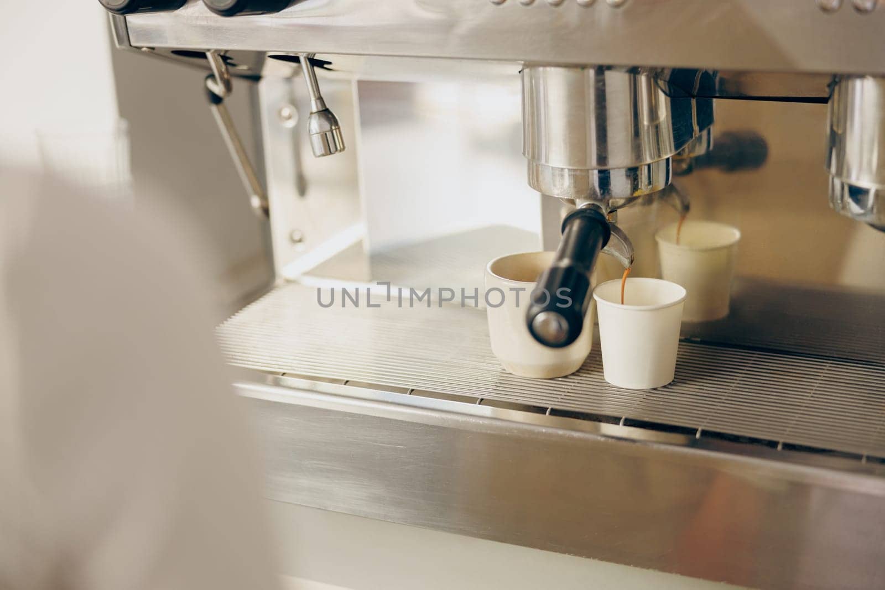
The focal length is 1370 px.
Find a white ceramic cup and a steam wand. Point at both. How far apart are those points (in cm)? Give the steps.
White ceramic cup: at (513, 319), depth ≈ 84.1 cm
Steam wand: at (229, 131), depth ≈ 95.1 cm
Difference across the image ≈ 23.0 cm
Depth difference = 95.1 - 84.1 = 11.0 cm
Total distance = sqrt(difference across the image^2 + depth difference^2) = sqrt(23.0^2 + 11.0^2) = 25.5 cm
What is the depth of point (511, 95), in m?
0.938
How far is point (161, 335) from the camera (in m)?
0.499
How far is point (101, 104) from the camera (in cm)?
121.7
